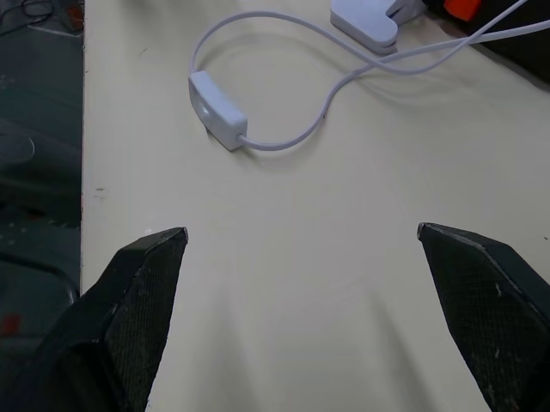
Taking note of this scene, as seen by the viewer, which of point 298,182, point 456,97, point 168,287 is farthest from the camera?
point 456,97

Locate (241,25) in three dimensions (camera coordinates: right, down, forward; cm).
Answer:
(-2.6, -16.2, 30.2)

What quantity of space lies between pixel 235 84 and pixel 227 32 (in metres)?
0.07

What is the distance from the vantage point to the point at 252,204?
0.691 feet

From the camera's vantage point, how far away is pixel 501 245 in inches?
2.95

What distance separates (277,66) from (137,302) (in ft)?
0.83

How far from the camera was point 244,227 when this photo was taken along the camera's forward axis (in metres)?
0.20

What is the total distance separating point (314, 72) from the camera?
0.913 ft

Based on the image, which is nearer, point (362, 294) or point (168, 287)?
point (168, 287)

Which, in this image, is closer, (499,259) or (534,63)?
(499,259)

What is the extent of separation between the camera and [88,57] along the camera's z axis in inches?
10.59

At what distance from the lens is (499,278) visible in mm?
68

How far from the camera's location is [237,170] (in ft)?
0.73

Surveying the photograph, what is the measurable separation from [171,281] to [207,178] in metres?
0.13

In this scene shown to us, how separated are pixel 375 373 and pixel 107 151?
0.679 ft

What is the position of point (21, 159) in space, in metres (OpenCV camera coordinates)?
(-0.266, -0.050, 0.357)

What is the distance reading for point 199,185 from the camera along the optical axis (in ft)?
0.70

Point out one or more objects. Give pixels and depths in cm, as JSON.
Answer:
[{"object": "switch", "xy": [216, 108], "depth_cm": 21.3}]
